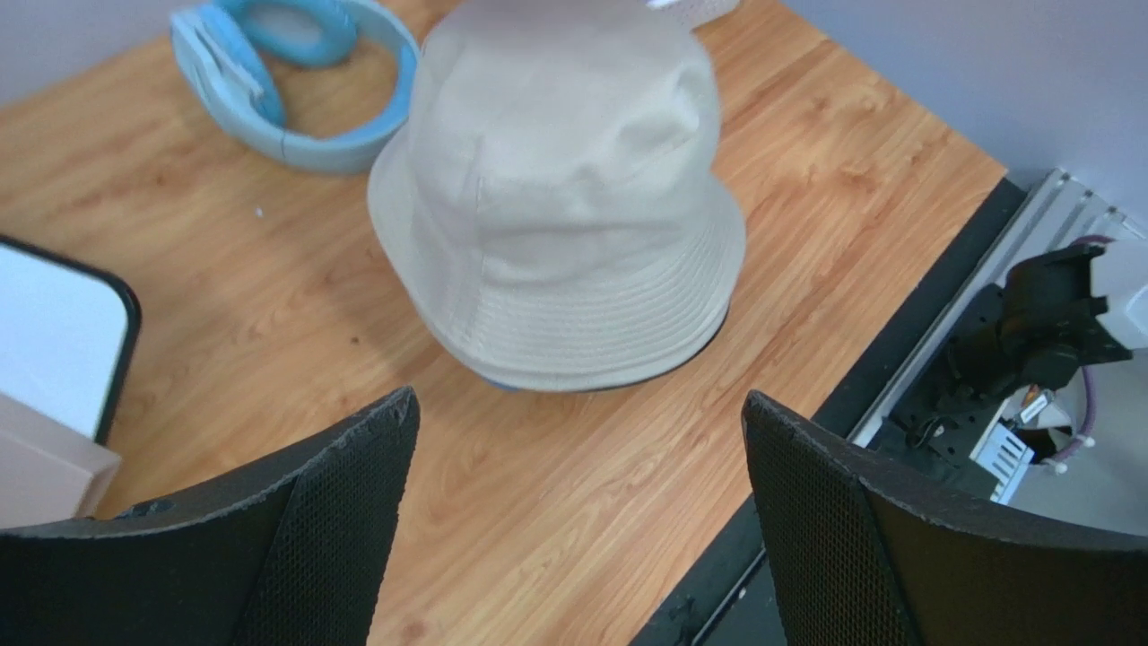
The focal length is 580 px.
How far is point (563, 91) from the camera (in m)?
0.285
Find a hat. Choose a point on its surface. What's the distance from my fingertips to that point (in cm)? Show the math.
Where the fingertips would meet: at (579, 403), depth ≈ 14.9 cm
Hat: at (556, 213), depth ≈ 29.4 cm
Ahead = object depth − fingertip depth = 29.4 − 14.9 = 14.5 cm
Right of the fingertips ≈ -1.2 cm
Down from the fingertips ≈ -7.7 cm
Distance = √(ahead² + right² + down²) = √(14.5² + (-1.2)² + (-7.7)²) = 16.5 cm
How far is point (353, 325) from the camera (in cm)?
48.5
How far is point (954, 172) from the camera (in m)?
0.649
